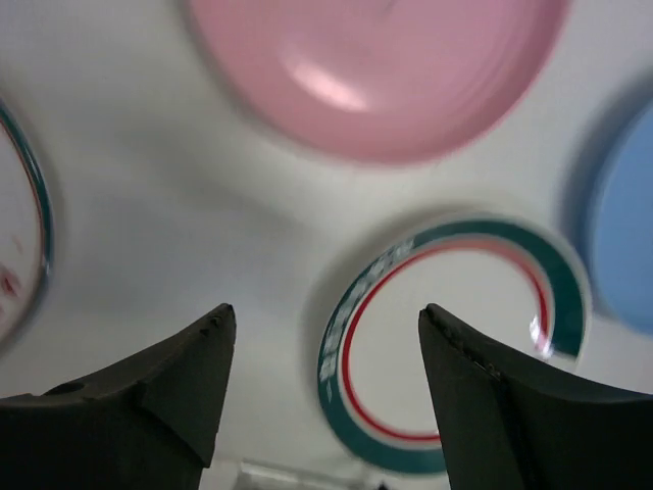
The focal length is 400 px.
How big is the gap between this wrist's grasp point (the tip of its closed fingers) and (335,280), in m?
0.104

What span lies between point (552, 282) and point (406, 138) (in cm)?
15.5

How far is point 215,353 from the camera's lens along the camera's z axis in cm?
12.1

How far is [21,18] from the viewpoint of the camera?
0.177 m

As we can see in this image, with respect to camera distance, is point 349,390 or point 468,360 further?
point 349,390

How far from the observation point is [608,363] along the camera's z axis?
0.336 metres

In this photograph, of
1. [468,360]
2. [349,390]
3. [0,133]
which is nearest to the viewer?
[468,360]

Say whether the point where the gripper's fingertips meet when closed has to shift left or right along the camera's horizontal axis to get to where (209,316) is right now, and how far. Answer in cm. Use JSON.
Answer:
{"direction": "left", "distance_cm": 3.6}

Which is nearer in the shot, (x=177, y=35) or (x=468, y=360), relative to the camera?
(x=468, y=360)

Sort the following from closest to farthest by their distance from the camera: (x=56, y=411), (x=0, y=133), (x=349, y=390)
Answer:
(x=56, y=411) → (x=0, y=133) → (x=349, y=390)

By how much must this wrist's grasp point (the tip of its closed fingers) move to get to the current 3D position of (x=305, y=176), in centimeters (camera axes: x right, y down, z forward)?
(-1.3, -6.4, 7.9)

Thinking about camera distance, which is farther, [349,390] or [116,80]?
[349,390]

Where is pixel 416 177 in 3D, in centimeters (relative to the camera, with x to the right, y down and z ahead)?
(5.2, -4.3, 24.3)

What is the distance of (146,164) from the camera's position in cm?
20.7

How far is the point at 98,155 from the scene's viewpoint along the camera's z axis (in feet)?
0.657

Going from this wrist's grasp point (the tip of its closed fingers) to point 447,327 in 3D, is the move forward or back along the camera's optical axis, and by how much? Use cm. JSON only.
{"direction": "back", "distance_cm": 3.5}

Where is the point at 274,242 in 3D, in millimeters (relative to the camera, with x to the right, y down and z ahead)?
(-33, -3, 236)

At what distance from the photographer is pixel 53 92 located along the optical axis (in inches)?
7.37

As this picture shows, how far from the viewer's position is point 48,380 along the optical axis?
0.754ft

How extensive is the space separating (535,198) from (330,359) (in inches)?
6.82

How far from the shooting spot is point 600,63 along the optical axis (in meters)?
0.248

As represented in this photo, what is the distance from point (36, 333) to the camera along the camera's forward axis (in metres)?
0.220

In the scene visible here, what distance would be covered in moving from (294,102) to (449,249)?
13.3 centimetres

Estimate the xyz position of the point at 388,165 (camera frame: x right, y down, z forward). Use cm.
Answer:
(3.2, -4.6, 22.6)

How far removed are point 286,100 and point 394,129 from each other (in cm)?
6.1

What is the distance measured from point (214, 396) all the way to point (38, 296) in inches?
5.90
